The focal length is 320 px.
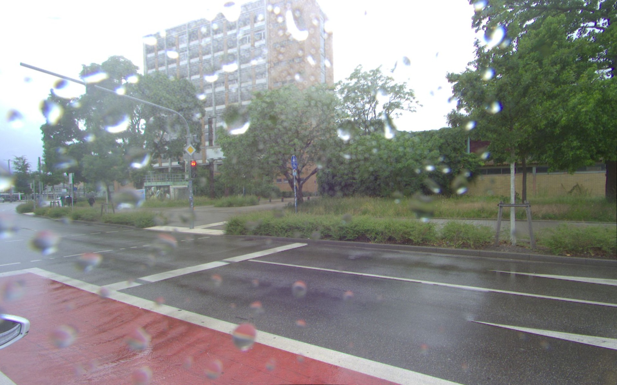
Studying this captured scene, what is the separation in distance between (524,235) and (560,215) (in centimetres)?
481

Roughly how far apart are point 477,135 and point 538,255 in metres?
3.06

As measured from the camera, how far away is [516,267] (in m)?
8.17

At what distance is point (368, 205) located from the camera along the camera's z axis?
17.6 meters

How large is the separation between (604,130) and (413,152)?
11.8 metres

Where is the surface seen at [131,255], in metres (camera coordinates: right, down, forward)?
(-4.74, 1.46, 8.42)

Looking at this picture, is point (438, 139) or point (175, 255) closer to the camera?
point (175, 255)

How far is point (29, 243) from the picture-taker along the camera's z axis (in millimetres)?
10933

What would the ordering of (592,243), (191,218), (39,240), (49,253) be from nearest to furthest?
(592,243) → (49,253) → (39,240) → (191,218)

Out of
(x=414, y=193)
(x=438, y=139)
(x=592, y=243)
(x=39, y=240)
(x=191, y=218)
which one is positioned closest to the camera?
(x=592, y=243)

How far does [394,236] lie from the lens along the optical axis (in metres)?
9.36

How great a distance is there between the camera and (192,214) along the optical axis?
74.6ft

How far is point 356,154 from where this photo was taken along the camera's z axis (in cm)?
1804

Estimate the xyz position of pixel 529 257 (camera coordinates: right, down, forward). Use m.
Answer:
(5.03, 1.29, 7.20)

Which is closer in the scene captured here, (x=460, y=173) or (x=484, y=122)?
(x=484, y=122)

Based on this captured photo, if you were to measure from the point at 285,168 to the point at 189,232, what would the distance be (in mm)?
8242

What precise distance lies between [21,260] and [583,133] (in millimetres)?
17588

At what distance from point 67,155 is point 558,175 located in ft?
170

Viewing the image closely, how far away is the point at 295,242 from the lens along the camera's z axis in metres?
10.4

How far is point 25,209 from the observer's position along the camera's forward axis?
3671 cm

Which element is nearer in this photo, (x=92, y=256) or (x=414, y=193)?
(x=92, y=256)

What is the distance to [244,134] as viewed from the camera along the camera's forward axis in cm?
1722

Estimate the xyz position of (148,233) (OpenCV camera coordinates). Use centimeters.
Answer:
(-696, 148, 1369)
